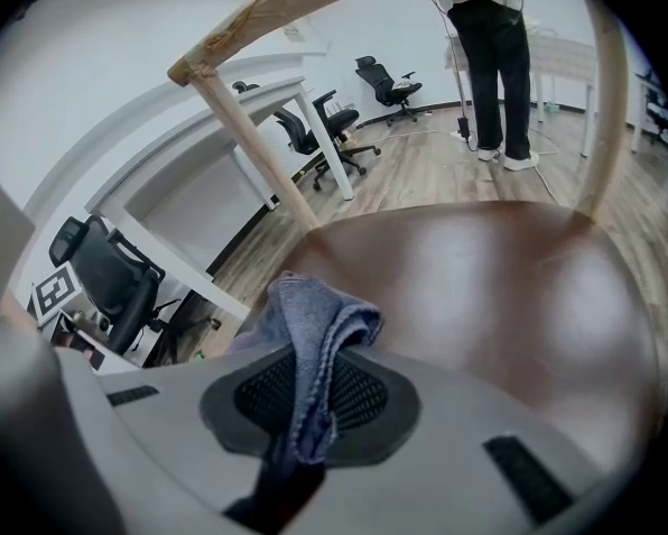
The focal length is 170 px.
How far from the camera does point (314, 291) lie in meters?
0.10

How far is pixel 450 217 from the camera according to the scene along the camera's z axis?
0.14 meters

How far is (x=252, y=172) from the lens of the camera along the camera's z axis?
53.31 inches

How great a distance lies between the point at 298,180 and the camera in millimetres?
1818

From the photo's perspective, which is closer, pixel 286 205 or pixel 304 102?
pixel 286 205

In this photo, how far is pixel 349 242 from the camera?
0.18m

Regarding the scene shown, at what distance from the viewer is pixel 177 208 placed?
0.93 meters

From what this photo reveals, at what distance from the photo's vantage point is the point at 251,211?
1.46m

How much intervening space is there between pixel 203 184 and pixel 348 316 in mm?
1582

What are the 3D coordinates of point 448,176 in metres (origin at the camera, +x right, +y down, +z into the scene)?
(0.658, -0.501, 0.800)

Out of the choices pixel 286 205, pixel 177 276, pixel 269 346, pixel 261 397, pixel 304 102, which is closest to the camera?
pixel 261 397

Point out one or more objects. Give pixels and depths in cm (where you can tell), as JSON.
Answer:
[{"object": "seat", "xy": [471, 277], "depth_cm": 10.4}, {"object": "cloth", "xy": [304, 310], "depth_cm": 9.3}, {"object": "person", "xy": [493, 40]}]

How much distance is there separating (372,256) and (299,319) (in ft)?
0.30

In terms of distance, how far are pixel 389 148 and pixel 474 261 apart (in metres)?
1.74

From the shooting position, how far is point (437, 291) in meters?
0.11

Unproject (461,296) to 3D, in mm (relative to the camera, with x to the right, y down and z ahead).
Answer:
(85, 20, 101)

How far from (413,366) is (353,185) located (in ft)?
4.18

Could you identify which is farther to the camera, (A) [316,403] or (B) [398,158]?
(B) [398,158]
